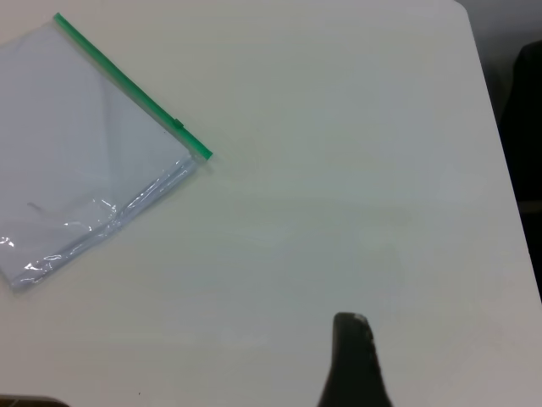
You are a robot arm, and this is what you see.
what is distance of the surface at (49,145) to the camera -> About 563mm
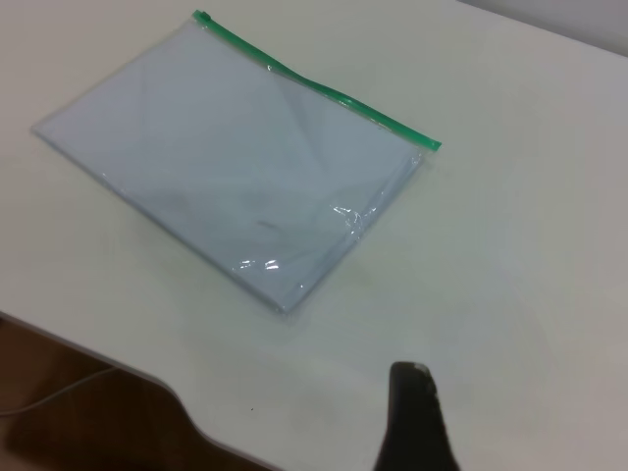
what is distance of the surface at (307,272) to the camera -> About 520mm
